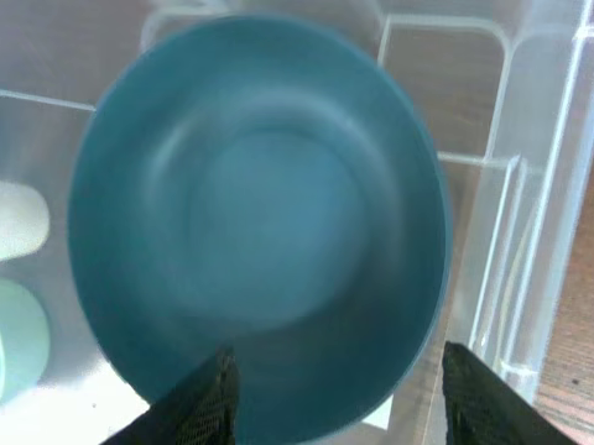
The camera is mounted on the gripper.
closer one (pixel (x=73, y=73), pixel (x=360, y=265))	Pixel (x=360, y=265).
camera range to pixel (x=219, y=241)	10.1 inches.
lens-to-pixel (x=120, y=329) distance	9.2 inches.
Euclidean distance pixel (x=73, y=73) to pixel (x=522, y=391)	15.2 inches.
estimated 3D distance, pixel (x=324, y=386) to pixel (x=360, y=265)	2.6 inches.
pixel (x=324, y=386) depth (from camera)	8.1 inches.
